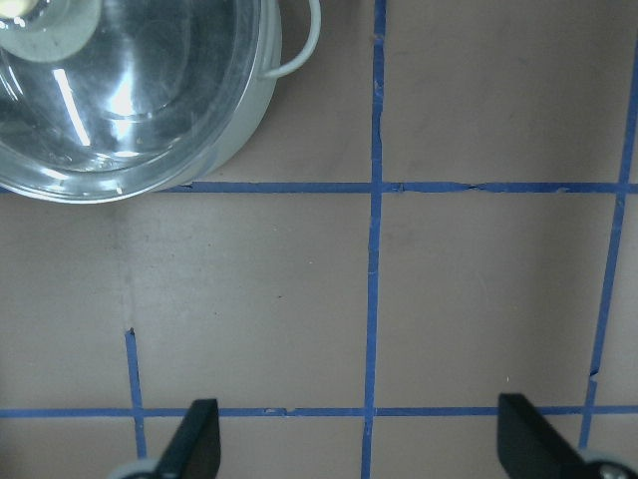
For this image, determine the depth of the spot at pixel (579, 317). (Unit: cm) Looks like 47.4 centimeters.
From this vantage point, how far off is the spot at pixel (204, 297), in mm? The spot at pixel (204, 297) sits about 462 millimeters away.
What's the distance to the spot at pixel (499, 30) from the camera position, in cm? 40.6 centimeters or so.
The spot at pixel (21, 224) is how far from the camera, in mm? The camera is 442 millimeters from the spot at pixel (21, 224).
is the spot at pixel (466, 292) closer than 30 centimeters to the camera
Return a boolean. false
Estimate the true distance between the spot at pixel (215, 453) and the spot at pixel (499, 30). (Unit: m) Approximately 0.414 meters.
